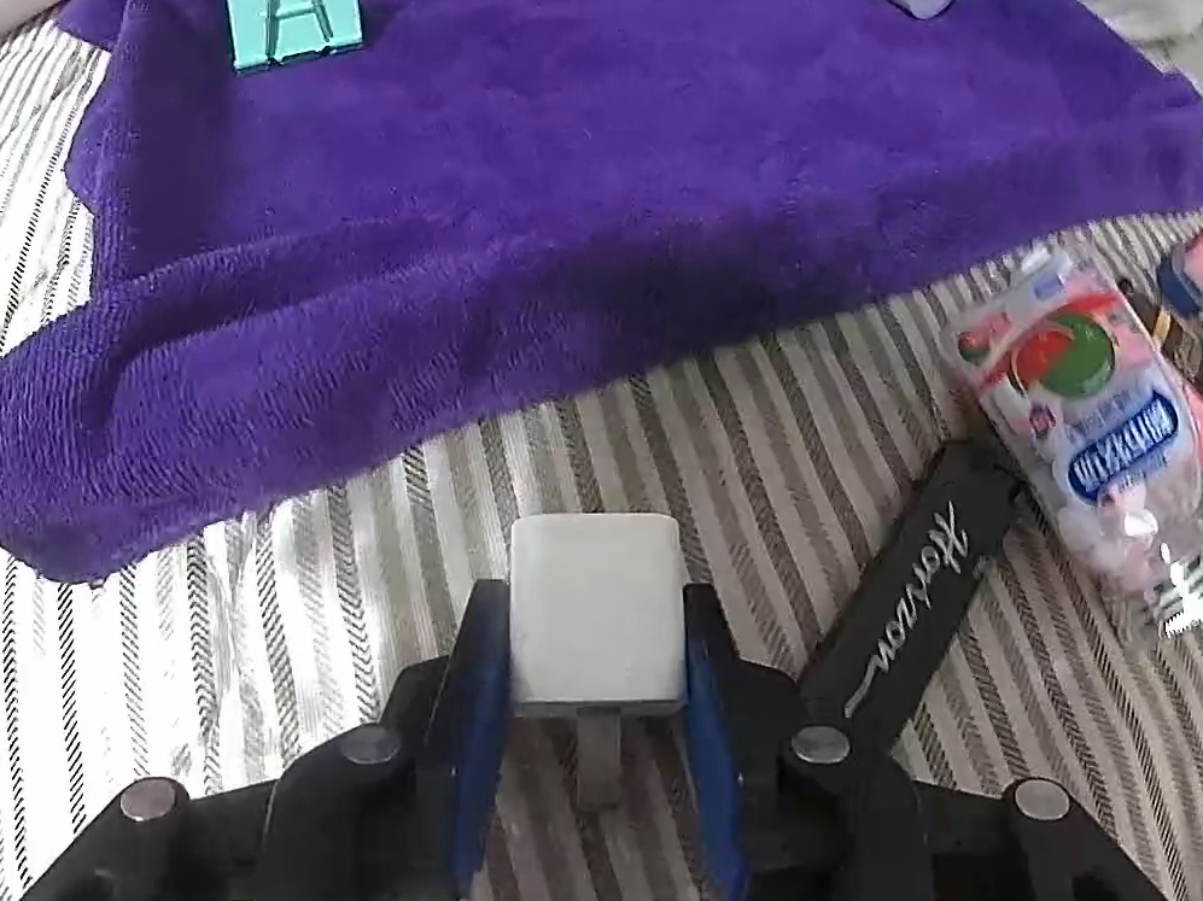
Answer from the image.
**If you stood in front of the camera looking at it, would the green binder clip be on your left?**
no

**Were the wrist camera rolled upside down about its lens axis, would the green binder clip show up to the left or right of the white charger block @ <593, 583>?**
right

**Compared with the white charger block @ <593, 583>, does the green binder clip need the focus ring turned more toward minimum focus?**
no

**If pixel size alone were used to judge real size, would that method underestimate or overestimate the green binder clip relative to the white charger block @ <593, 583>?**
underestimate

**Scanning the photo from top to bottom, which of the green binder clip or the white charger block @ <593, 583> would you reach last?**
the white charger block

